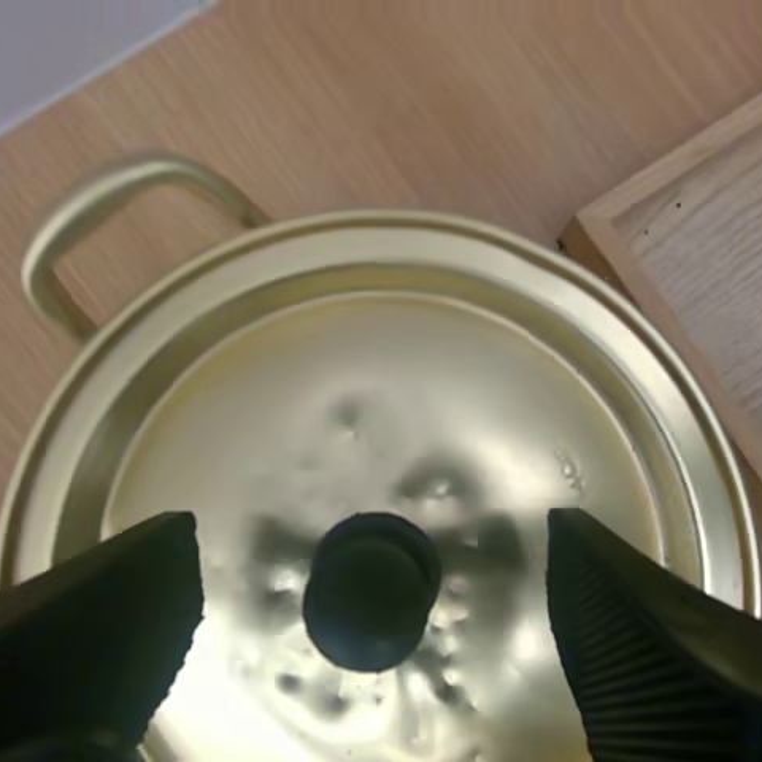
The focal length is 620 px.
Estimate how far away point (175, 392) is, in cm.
14.7
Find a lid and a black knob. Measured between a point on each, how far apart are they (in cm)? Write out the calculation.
Lid: at (443, 381), depth: about 14.7 cm
Black knob: at (372, 591), depth: about 11.2 cm
Difference in the image plane: about 4.0 cm
Depth difference = 14.7 - 11.2 = 3.5 cm
Total distance = sqrt(difference in the image plane^2 + depth difference^2) = sqrt(4.0^2 + 3.5^2) = 5.3 cm
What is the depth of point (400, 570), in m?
0.113
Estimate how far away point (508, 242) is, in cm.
14.6
